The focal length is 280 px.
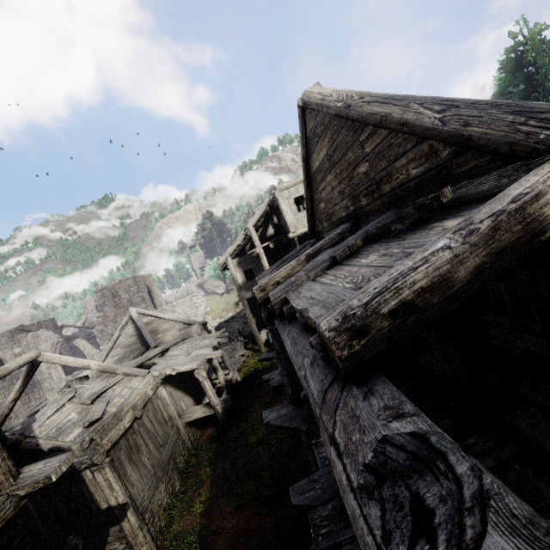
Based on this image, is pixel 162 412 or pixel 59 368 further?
pixel 59 368

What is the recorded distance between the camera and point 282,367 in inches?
233

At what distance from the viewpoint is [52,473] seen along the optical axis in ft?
12.5

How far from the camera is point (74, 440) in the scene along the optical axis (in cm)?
892

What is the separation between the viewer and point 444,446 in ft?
3.47

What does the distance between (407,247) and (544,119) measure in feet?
4.25

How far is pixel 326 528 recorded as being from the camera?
10.6 ft

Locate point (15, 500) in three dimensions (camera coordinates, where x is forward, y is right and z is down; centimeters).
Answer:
(375, -355, 308)

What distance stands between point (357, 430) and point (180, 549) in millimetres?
10493

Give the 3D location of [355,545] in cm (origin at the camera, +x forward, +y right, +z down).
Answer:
(297, 87, 292)

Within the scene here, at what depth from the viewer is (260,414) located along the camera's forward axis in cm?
1320

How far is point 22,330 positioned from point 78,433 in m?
29.0

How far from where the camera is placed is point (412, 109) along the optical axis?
3.20 m

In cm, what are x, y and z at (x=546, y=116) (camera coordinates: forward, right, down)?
(205, 203, -118)

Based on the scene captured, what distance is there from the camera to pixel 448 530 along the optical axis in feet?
2.59

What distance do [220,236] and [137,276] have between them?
4401cm

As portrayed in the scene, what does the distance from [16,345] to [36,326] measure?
3156 mm

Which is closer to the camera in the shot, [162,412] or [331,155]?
[331,155]

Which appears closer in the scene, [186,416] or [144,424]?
[144,424]

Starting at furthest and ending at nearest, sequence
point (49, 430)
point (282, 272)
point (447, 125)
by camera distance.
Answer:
point (49, 430) > point (282, 272) > point (447, 125)

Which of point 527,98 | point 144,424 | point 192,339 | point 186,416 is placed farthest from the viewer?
point 527,98

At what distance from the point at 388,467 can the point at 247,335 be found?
84.8ft

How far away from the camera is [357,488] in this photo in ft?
3.77
